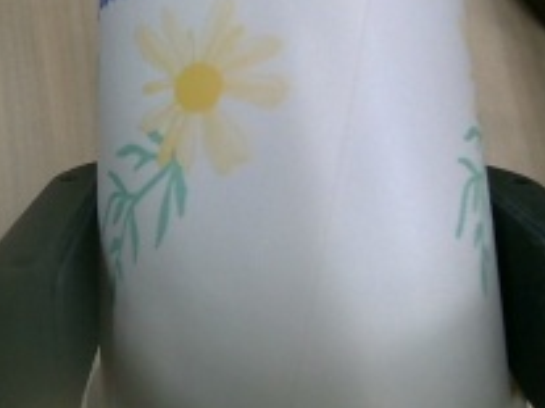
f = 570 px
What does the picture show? A white, rounded object with a yellow flower and green leaves printed on it sits between two dark gripper fingers, above a light wood-look surface.
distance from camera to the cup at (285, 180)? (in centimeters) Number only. 5.5
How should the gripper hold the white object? Gently, without squeezing hard
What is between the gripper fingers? A white object with a floral print
